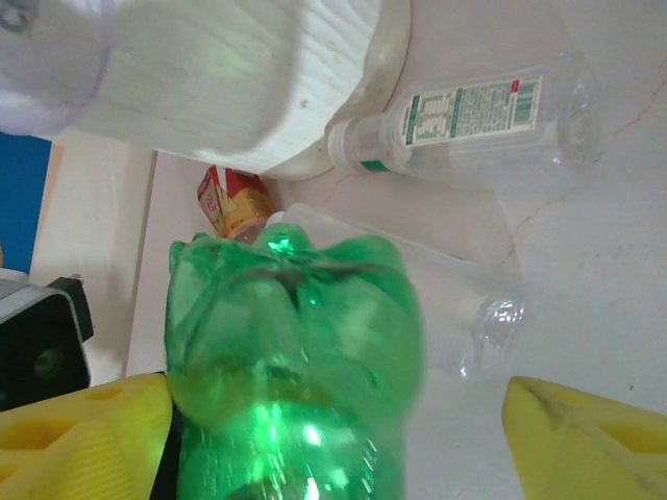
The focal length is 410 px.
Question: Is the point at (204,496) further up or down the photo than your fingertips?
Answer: down

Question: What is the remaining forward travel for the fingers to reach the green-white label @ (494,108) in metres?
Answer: 0.142

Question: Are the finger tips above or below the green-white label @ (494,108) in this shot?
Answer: below

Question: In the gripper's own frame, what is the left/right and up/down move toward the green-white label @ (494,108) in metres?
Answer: right: 0.077, then up: 0.044

